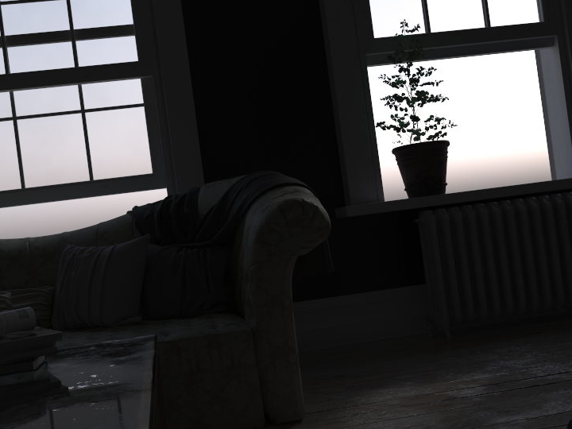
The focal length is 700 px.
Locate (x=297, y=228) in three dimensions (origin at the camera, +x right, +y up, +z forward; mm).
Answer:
(48, -59, 2997)

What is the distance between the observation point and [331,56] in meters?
4.66

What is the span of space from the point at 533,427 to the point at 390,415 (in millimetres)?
576

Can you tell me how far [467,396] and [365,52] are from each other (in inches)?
98.6

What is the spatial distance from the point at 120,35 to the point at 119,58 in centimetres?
15

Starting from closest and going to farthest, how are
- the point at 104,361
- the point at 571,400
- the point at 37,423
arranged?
the point at 37,423, the point at 104,361, the point at 571,400

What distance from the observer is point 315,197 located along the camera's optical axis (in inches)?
127

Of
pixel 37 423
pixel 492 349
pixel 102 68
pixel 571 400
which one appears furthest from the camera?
pixel 102 68

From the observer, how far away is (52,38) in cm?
440

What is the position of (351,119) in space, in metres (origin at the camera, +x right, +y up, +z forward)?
(0.43, 0.62, 4.66)

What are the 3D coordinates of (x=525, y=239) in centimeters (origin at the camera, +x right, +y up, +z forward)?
(152, -16, 458)

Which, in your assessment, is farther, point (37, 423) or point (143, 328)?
point (143, 328)

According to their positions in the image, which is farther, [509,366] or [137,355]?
[509,366]

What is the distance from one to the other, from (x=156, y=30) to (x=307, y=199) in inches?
80.0

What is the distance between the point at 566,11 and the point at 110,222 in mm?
3389

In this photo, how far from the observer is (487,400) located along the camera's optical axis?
9.77ft

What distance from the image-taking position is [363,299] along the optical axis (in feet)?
15.6

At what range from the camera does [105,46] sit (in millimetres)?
4457

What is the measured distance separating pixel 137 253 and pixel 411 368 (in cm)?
156

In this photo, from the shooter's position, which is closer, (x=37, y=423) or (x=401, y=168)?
(x=37, y=423)

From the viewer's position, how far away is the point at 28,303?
354 centimetres

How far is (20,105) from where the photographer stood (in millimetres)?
4398

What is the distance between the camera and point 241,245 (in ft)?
11.3
